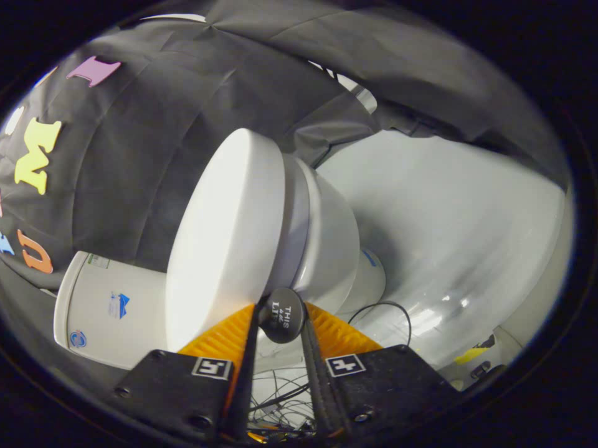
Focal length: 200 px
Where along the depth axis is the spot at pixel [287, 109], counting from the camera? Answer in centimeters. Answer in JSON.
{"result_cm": 72.8}
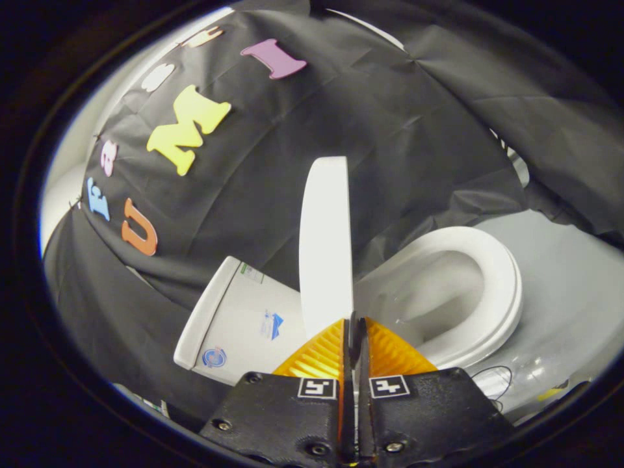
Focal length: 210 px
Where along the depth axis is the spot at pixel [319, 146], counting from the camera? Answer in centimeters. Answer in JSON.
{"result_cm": 80.2}
